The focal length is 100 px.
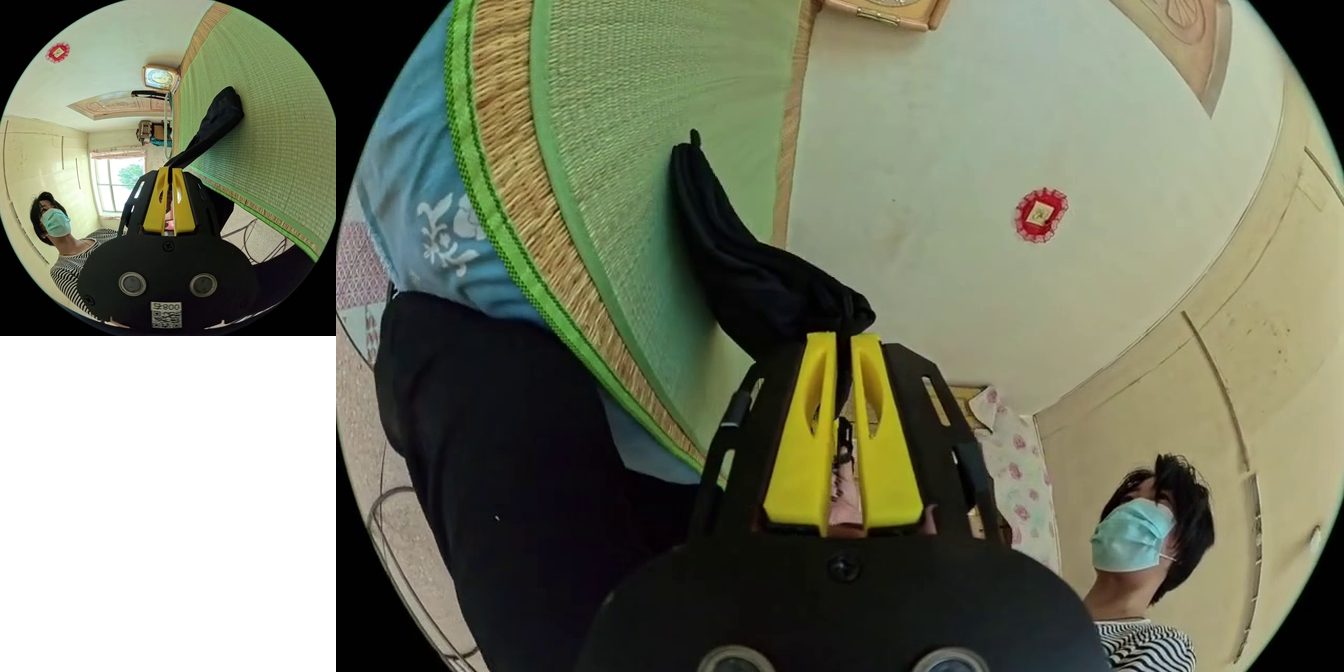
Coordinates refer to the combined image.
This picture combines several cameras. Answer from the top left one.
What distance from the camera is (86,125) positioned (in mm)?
2185

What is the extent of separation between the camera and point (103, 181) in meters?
3.623

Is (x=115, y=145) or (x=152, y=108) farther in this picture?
(x=115, y=145)

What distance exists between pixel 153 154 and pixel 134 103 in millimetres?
1965

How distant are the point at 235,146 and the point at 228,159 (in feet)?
0.170

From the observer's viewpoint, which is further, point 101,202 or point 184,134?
point 101,202

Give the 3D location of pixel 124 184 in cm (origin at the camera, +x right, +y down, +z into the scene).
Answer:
(-173.4, 53.3, 375.4)

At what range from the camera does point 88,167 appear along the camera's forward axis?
10.466ft

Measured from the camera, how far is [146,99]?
4.914ft

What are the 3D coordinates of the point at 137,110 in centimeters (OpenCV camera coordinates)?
(-67.1, -143.3, 196.2)

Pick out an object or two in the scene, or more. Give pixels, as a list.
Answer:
- mat (273, 122)
- window (117, 184)

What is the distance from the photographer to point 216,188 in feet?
1.133

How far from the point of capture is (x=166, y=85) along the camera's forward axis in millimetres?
929

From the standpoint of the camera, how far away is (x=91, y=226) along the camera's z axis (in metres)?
3.016

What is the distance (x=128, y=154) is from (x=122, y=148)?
0.319 metres

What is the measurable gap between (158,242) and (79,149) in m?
4.093

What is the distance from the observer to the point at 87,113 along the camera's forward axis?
1567mm

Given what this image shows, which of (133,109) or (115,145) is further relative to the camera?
(115,145)
